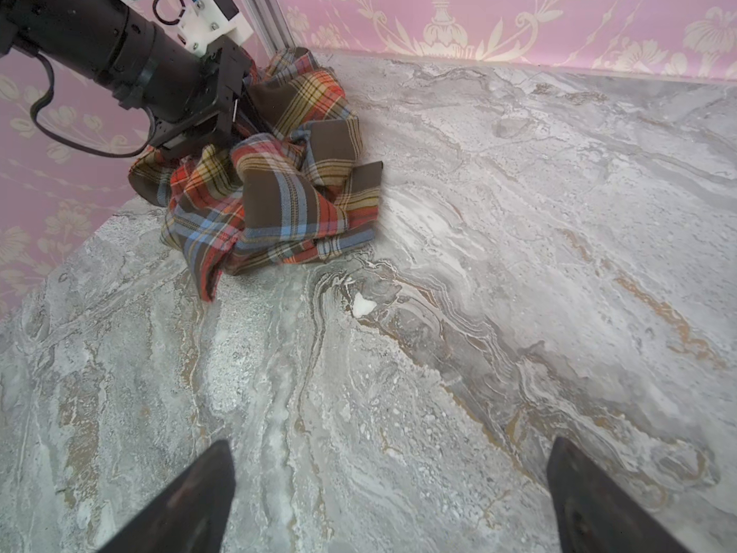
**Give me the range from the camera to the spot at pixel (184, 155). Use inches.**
approximately 12.8 in

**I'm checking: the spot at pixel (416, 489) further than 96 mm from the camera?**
yes

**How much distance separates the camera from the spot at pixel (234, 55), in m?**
approximately 0.293 m

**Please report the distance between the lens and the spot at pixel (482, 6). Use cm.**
approximately 38.9 cm

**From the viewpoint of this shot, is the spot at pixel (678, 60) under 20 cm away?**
no

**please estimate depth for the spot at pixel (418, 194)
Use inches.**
approximately 13.0 in

